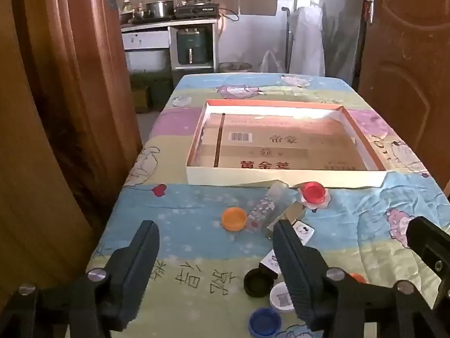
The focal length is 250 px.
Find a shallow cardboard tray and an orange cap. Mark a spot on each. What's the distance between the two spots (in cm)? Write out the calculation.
Shallow cardboard tray: at (284, 179), depth ~ 33.5 cm
Orange cap: at (233, 218), depth ~ 29.4 cm
Difference in the image plane ~ 8.5 cm
Depth difference = 33.5 - 29.4 = 4.1 cm
Distance = sqrt(difference in the image plane**2 + depth difference**2) = sqrt(8.5**2 + 4.1**2) = 9.4 cm
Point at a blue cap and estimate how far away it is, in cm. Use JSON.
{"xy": [264, 321], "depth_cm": 19.5}
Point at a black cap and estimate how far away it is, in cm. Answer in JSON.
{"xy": [258, 281], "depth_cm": 22.6}
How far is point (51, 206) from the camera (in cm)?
21.6
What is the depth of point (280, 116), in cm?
50.9
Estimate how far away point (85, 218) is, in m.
0.284
